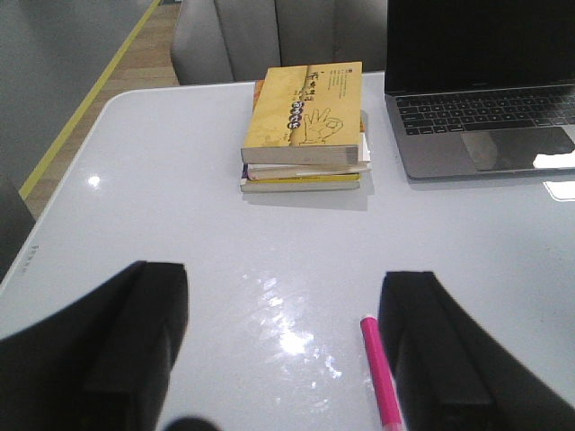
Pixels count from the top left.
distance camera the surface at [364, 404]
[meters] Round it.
0.37 meters
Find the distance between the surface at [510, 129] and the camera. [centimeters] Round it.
61 centimeters
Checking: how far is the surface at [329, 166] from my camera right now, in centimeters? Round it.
55 centimeters
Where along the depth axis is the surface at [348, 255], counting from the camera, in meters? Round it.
0.48 meters
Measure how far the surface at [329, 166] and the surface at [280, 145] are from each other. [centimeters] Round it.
7 centimeters
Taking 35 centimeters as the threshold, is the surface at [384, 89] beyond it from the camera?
yes
